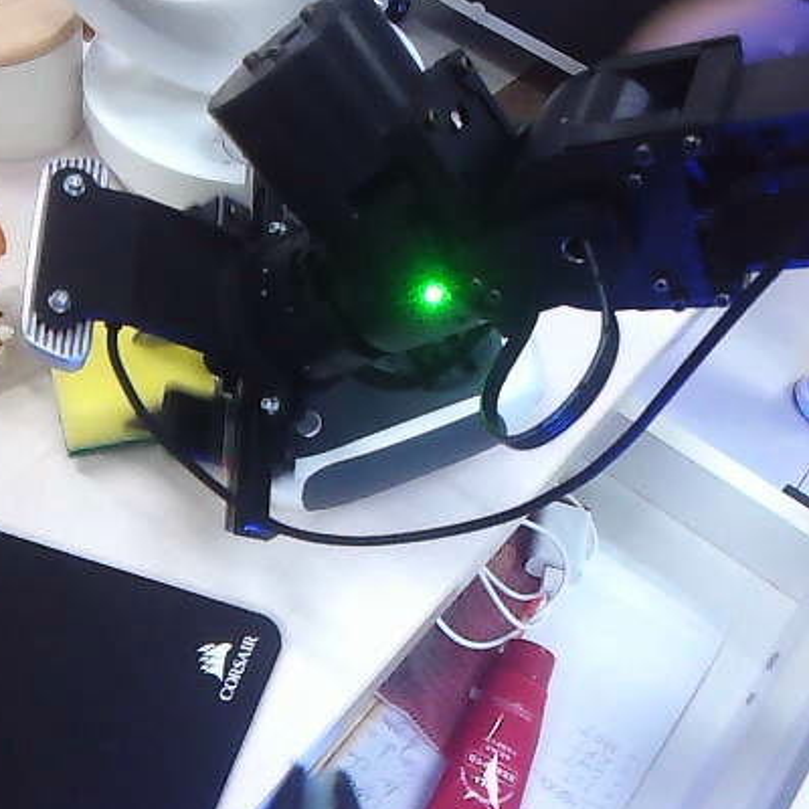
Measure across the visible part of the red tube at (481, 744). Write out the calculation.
True size ≈ 4.5 cm
Edges: (455, 734), (530, 764)
Size in pixels = √((530 - 455)² + (764 - 734)²) = 81 px
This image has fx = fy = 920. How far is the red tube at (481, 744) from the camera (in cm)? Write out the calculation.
Depth = focal length · true size / size in pixels = 920 · 4.5 / 81 = 51.1 cm
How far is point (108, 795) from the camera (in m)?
0.357
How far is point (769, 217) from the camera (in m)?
0.241
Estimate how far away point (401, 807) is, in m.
0.518
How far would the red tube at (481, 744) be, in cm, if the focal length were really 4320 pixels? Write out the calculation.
Depth = focal length · true size / size in pixels = 4320 · 4.5 / 81 = 240.0 cm
